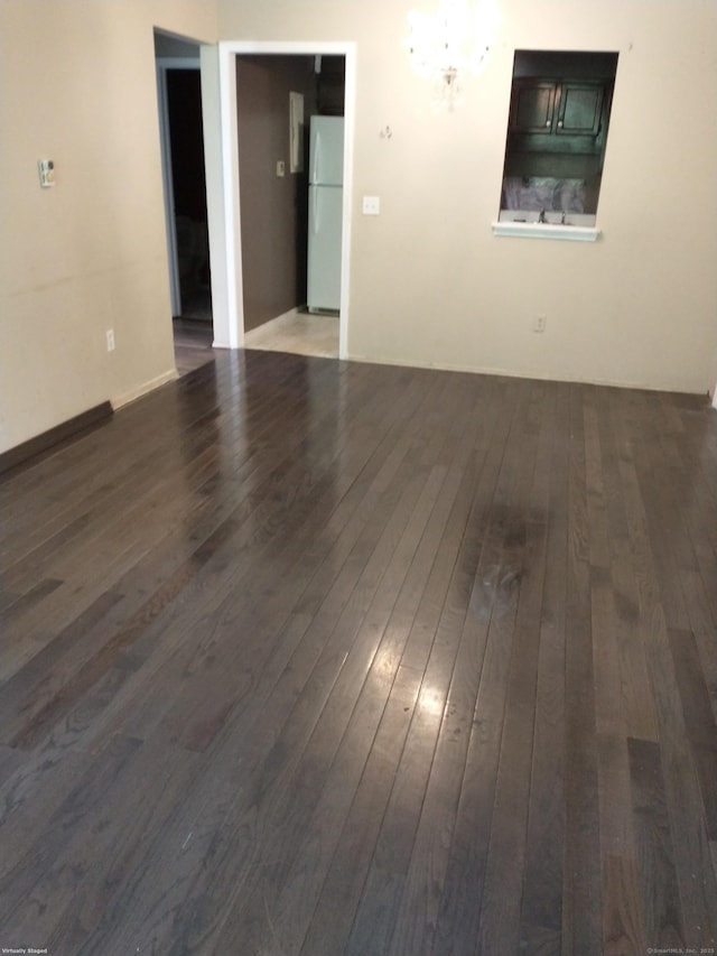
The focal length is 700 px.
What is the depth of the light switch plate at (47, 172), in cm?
334.8
